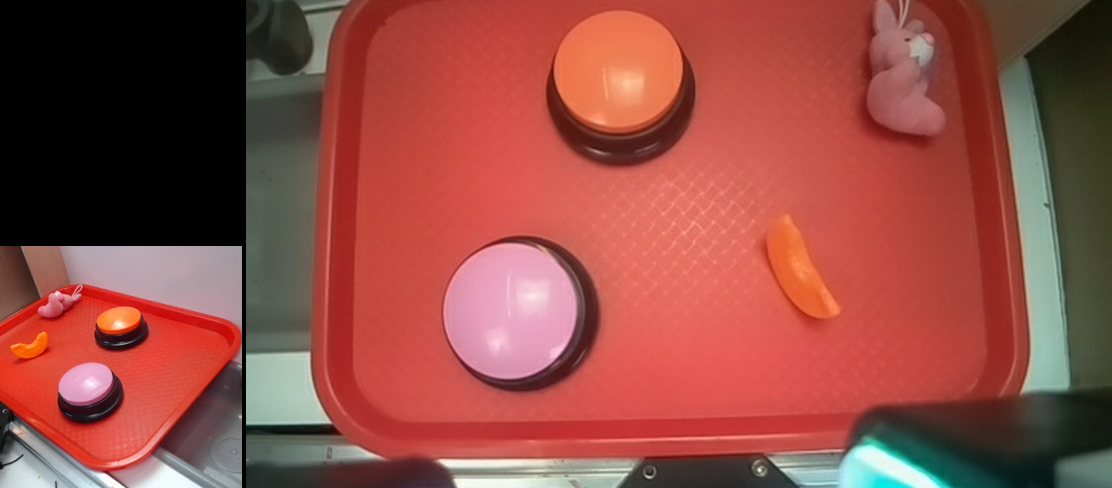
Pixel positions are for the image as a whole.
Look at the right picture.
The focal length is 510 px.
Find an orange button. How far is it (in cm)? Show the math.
Pixel: (618, 75)
Edge pixels: (554, 61), (683, 82)
Span in the image = √((683 - 554)² + (82 - 61)²) = 131 px
Physical span ≈ 7.1 cm
Depth = focal length × physical span / span in the image = 510 × 7.1 / 131 = 27.6 cm
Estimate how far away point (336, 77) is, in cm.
29.7
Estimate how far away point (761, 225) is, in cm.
30.0
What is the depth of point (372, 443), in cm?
27.7
